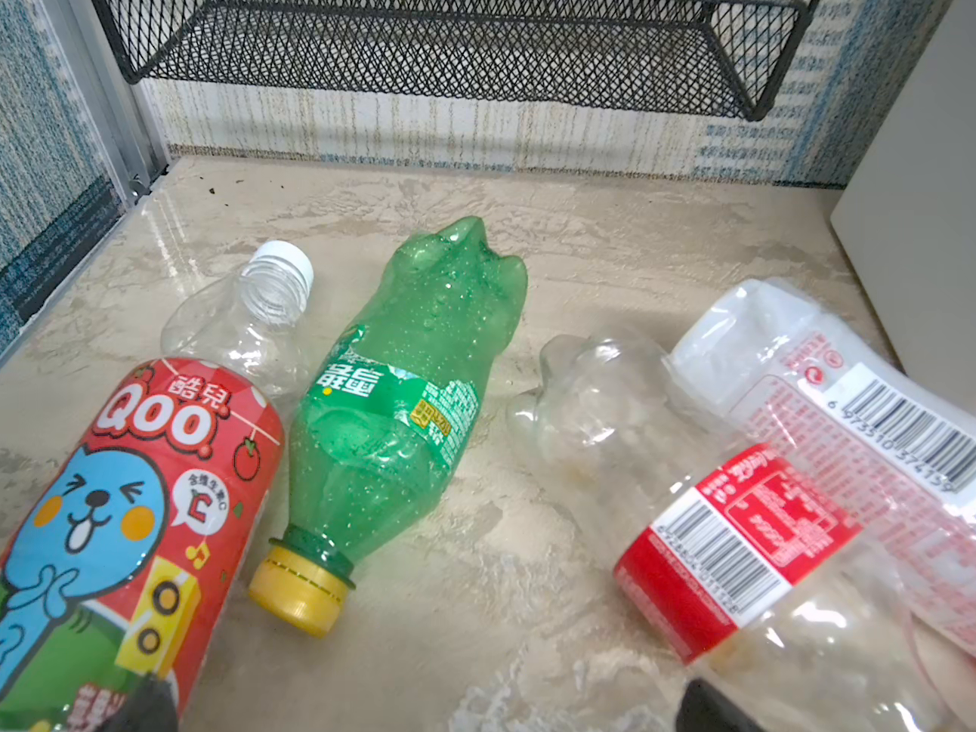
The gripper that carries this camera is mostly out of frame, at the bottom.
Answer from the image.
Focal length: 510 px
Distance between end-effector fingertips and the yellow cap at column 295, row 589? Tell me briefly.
7.1 centimetres from the fingertips.
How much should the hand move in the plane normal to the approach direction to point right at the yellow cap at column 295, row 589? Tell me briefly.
Go 4.1 centimetres to the left and 2.5 centimetres down.
